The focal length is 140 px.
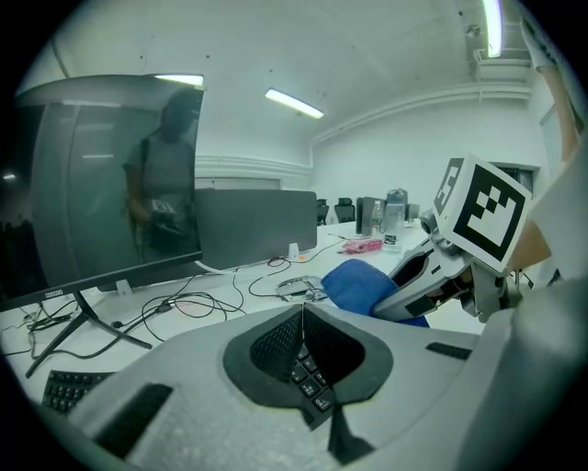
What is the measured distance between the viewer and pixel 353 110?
245.3 centimetres

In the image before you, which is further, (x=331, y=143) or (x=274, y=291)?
(x=331, y=143)

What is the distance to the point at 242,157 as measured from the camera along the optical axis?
2.48m

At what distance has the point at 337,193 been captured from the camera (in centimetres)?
335.5

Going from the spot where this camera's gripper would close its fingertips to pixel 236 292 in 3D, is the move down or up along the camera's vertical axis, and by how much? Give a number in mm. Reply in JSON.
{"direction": "down", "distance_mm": 78}

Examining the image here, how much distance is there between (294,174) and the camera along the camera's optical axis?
3.72m

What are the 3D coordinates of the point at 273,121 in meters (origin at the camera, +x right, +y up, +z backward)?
(-0.633, 2.805, -2.806)

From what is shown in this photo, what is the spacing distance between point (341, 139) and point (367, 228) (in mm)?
3270

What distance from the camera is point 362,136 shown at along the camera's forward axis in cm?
255.2

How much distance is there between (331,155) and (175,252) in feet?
12.81

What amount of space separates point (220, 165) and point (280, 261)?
3.04m

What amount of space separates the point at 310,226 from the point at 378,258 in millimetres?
291

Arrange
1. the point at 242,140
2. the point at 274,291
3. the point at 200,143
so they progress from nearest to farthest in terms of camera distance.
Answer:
1. the point at 274,291
2. the point at 200,143
3. the point at 242,140

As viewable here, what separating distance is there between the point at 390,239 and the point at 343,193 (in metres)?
3.01

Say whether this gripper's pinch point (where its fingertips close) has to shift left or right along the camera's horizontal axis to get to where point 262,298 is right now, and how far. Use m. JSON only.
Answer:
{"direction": "left", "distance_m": 0.088}

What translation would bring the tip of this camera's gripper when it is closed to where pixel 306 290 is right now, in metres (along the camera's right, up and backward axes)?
(0.006, -0.051, -0.150)

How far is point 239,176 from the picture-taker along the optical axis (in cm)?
308.6

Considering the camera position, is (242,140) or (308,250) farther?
(242,140)

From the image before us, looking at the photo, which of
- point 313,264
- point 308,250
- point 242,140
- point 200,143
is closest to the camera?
point 313,264

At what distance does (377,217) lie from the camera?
0.79m

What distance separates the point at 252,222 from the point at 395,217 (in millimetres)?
518

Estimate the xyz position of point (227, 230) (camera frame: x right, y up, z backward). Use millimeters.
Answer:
(-208, 17, -376)

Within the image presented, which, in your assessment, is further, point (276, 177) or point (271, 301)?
point (276, 177)

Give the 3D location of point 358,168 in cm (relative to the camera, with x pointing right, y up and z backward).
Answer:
(133.1, 151.6, -279.5)

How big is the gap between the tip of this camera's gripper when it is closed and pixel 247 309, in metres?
0.20

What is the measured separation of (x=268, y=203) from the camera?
1.434ft

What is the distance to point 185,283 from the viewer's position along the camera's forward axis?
304 mm
